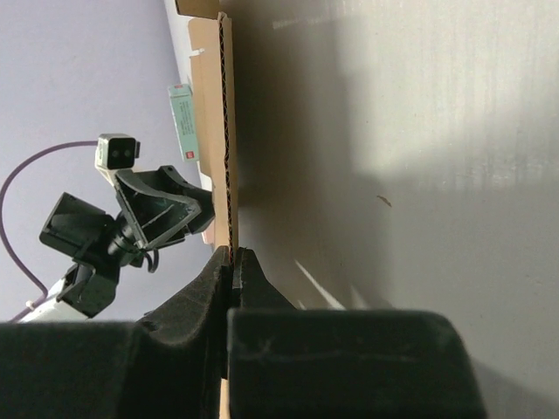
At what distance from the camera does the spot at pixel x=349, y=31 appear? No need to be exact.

10 cm

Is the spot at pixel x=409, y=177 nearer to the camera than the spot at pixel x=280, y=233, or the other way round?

The spot at pixel x=409, y=177

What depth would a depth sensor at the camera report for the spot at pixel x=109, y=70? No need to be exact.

75 cm

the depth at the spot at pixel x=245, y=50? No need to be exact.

19 cm

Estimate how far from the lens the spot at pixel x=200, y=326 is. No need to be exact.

7 cm

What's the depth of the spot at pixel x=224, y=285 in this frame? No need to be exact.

11 cm

